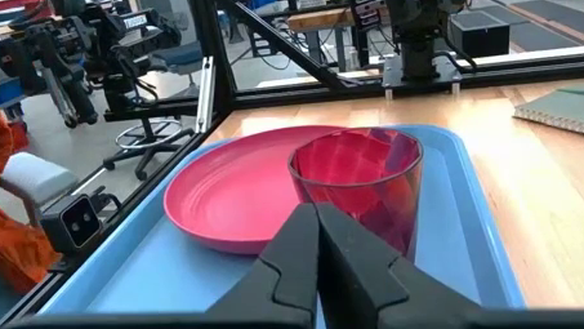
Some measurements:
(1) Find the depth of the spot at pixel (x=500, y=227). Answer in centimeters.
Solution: I'd say 36 centimeters.
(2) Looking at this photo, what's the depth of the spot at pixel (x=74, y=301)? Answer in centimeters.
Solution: Roughly 35 centimeters.
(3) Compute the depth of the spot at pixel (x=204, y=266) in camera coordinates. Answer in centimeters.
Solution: That's 38 centimeters.
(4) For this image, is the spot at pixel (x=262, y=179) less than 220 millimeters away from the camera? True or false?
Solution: False.
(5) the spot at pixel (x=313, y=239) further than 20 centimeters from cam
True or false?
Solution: False.
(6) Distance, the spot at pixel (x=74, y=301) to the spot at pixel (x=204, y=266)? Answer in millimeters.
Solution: Looks like 111 millimeters.
